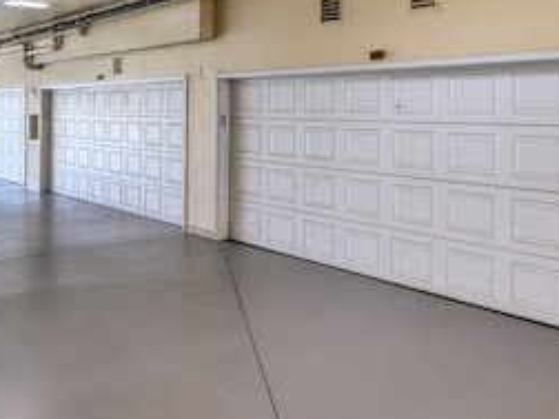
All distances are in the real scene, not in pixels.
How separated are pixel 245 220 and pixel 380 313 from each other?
2.79 m

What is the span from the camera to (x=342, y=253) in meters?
6.41

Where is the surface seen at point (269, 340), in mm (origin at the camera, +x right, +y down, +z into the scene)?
(-78, 844, 4489)

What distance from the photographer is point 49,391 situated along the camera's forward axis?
142 inches

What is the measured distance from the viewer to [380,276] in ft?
19.9

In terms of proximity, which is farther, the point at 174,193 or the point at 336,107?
the point at 174,193

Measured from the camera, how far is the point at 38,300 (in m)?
5.25

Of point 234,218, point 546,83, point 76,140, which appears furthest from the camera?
point 76,140

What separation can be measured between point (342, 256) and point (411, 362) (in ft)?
7.58

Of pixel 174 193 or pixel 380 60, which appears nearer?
pixel 380 60

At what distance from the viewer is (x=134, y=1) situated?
816cm

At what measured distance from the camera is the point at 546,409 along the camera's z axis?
11.8ft

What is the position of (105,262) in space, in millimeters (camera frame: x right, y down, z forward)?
(-1769, 505, 6575)

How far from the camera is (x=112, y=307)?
513cm

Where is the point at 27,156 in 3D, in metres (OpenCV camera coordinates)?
(-4.93, -1.07, 12.32)

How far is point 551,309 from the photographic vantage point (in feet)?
16.0

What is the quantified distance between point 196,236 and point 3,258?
88.6 inches

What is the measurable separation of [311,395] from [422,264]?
2354 millimetres

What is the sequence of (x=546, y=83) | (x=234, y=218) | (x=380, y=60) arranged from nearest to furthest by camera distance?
1. (x=546, y=83)
2. (x=380, y=60)
3. (x=234, y=218)

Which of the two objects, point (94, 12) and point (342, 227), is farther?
point (94, 12)

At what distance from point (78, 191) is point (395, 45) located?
720cm

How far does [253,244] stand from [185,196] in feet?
4.33

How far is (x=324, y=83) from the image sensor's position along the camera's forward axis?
21.0ft
